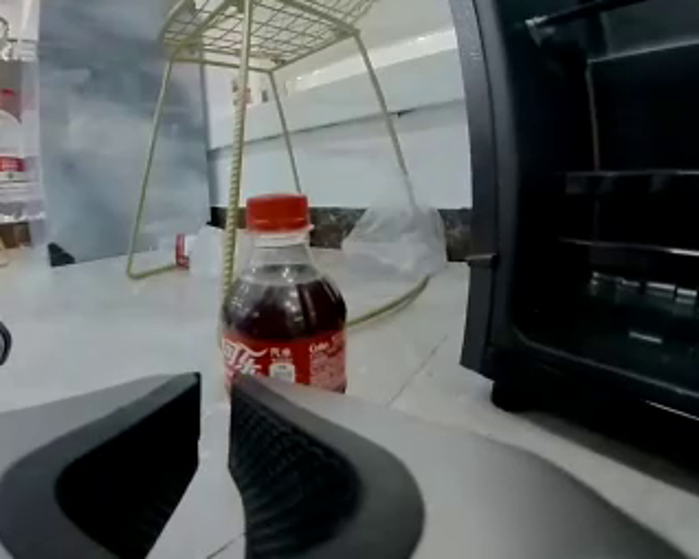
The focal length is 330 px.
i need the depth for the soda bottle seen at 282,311 13.8 centimetres.
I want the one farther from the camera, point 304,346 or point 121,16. Point 121,16.
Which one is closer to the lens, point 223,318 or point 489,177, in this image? Point 223,318.
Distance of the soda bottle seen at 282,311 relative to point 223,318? 3.1 centimetres.
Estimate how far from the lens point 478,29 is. 19.3 centimetres.
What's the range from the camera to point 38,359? 24.6 centimetres.
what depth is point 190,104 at 83.4 centimetres.
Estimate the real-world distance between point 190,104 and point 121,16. 33.6 centimetres.
